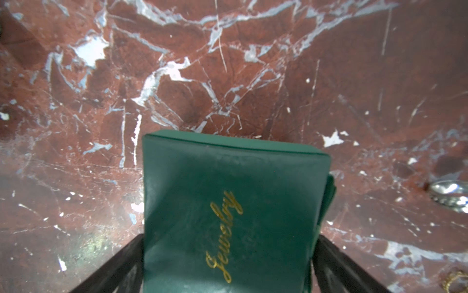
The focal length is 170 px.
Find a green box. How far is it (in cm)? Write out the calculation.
Position in the image: (228, 172)
Endpoints: (144, 211), (326, 211)
Size in the image = 326 - 144 = 182 px
True size ≈ 8.5 cm
Depth = focal length · true size / size in the image = 170 · 8.5 / 182 = 7.9 cm
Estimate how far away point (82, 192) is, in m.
0.121
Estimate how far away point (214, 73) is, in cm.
10.0
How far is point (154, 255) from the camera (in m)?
0.081
